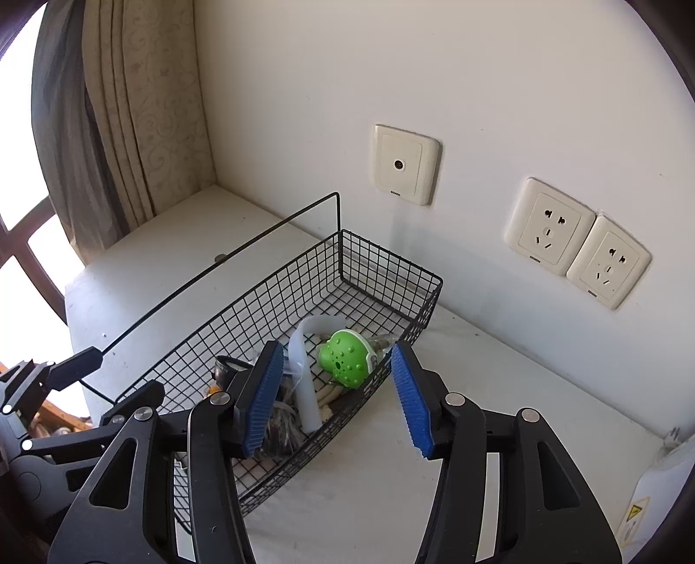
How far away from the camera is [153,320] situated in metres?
0.35

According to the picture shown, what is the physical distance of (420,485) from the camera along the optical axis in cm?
20.6

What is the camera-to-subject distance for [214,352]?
31.8cm

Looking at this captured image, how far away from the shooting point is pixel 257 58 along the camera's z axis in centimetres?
30.7

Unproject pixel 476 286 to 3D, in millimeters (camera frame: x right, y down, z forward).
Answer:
(183, 5, 314)

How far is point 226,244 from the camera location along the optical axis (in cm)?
46.6

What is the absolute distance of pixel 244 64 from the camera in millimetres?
332

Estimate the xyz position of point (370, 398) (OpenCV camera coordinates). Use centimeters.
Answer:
(4.0, 13.1, 27.9)

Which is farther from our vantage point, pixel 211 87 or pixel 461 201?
pixel 211 87

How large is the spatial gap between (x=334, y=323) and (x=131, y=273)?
0.41 meters

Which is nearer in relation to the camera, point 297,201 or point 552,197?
point 552,197

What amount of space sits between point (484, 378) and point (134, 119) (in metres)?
0.78

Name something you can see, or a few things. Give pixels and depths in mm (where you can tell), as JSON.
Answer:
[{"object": "black wire basket", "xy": [391, 260]}, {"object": "green dotted ball", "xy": [345, 358], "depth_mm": 256}, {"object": "warning label", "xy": [635, 513]}, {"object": "translucent white strip", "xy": [304, 386], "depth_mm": 259}]

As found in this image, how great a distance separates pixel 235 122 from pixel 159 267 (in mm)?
320

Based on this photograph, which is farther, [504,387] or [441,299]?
[441,299]

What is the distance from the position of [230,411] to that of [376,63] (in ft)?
1.08

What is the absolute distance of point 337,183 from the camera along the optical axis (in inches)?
14.85

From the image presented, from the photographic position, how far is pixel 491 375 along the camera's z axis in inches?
11.24
